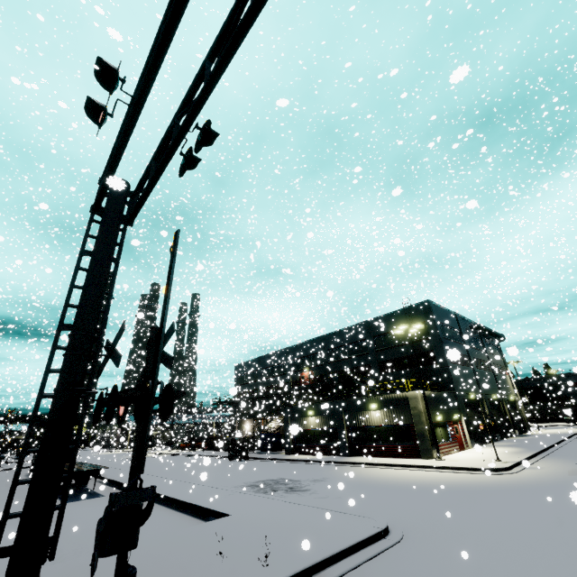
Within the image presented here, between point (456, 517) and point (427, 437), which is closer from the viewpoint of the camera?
point (456, 517)

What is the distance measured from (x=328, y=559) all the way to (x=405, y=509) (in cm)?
576

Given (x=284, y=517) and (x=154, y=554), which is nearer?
(x=154, y=554)

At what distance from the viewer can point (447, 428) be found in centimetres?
2531

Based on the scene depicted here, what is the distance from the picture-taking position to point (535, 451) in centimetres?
2188

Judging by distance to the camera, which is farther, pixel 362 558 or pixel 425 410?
pixel 425 410

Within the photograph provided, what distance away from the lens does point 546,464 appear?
18.0m

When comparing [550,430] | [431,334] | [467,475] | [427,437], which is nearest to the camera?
[467,475]

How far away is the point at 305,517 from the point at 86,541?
8.12 metres

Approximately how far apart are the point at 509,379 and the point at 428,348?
2395 cm

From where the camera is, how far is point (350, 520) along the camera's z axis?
30.7 ft

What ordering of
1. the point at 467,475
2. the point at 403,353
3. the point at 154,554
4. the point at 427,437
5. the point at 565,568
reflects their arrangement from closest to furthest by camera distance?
the point at 565,568 < the point at 154,554 < the point at 467,475 < the point at 427,437 < the point at 403,353

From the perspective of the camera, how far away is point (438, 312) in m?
34.2

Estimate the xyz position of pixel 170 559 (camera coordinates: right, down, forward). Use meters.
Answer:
(-3.01, 6.93, 7.38)

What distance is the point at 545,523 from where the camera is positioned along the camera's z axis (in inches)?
347

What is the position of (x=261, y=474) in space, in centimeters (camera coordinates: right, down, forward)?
(-199, 1391, 2156)

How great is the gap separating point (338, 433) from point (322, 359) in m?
14.7

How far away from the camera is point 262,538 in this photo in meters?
8.36

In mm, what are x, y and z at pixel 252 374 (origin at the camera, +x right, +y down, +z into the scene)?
(-6774, 16377, 54875)

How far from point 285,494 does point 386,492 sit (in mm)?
5012

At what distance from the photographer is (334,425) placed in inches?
1143

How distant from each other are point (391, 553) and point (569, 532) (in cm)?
519

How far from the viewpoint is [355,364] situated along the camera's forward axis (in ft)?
125
